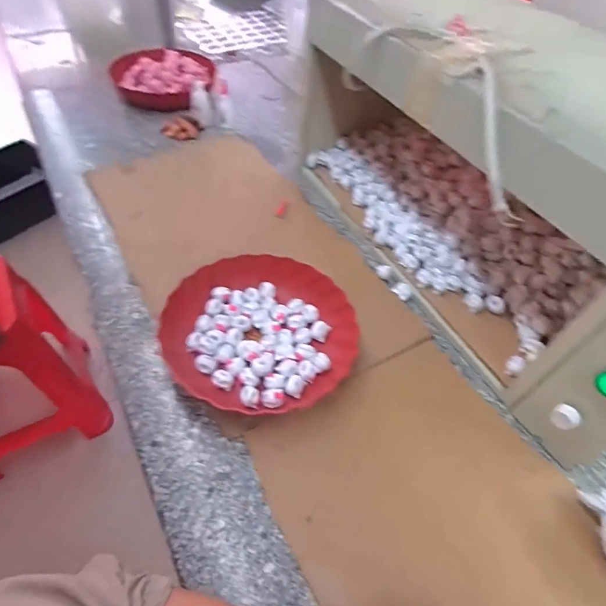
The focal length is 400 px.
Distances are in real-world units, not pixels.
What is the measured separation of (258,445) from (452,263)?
387 millimetres

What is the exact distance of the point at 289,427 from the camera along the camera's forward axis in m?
0.490

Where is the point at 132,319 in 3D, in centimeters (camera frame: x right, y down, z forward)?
(-24.3, 2.6, 55.7)

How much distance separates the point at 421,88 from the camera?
50.9 centimetres

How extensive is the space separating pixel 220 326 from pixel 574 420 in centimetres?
41.7

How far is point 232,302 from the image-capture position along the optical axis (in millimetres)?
567

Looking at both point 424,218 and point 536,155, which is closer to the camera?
point 536,155

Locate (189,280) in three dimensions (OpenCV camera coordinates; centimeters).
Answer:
(-15.7, -2.8, 54.8)

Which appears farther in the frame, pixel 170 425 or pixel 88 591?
pixel 170 425

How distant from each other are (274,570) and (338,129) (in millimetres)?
747

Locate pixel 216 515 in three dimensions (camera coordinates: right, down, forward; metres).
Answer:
(-0.092, 0.223, 0.397)

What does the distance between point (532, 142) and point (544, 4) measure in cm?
187.6

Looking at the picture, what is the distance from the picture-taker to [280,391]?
1.545 feet

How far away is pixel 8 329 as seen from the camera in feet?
2.939

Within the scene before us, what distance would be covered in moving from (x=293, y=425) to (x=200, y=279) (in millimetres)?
238

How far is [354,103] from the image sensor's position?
0.796 m

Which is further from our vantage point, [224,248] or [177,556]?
[224,248]

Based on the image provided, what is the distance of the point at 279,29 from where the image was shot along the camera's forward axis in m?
1.375

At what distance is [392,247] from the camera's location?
2.186ft

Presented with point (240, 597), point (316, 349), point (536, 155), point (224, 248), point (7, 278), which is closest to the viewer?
point (240, 597)

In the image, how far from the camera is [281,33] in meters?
1.363

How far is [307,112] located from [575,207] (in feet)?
1.670

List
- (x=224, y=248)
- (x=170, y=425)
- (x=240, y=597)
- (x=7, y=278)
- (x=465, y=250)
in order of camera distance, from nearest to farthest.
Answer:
(x=240, y=597), (x=170, y=425), (x=465, y=250), (x=224, y=248), (x=7, y=278)
